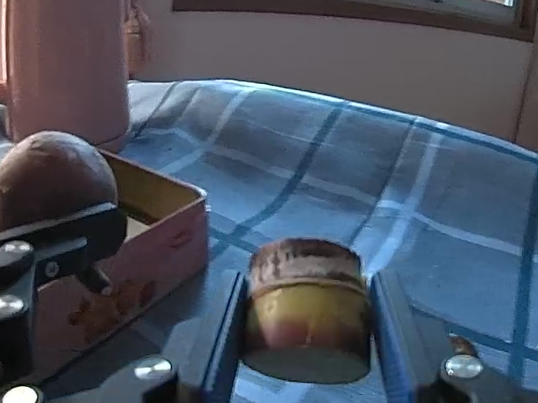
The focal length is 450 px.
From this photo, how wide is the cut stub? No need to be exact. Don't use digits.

Twenty-nine millimetres

